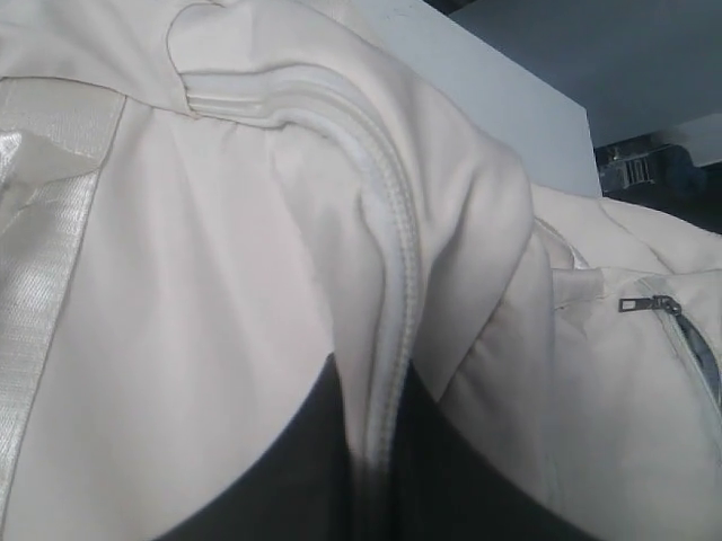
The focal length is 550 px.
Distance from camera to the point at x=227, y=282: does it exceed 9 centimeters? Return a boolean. True
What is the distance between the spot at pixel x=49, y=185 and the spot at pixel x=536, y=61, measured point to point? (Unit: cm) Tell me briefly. Straight line: 150.5 centimeters.
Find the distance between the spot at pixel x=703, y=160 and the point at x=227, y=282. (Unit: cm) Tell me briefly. roughly 300.5 centimeters
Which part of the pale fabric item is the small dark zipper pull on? The section at the right.
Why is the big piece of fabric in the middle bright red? It isn't red; the fabric is a pale off-white.
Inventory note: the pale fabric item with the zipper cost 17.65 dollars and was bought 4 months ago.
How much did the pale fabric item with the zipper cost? It cost 17.65 dollars.
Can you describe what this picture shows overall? A close-up of pale, off-white fabric fills most of the view, with soft folds, stitched seams and a shiny woven strip along the left. A zipper shows at the right, and smooth grey-blue surfaces are visible at the upper right. Dark shapes that look like part of the gripper reach in from the bottom.
